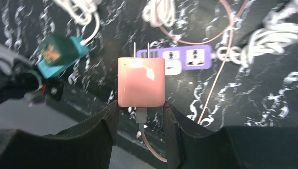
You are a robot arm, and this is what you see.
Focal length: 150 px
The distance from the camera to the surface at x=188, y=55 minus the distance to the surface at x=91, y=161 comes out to 0.240m.
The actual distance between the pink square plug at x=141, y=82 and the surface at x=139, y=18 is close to 0.269m.
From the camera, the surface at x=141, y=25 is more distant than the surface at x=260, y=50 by 0.084m.
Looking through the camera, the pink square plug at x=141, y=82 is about 0.129m away.
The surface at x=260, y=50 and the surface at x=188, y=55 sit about 0.125m from each other.
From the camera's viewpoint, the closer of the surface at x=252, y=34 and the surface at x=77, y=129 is the surface at x=77, y=129.
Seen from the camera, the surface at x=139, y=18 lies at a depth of 0.350m.
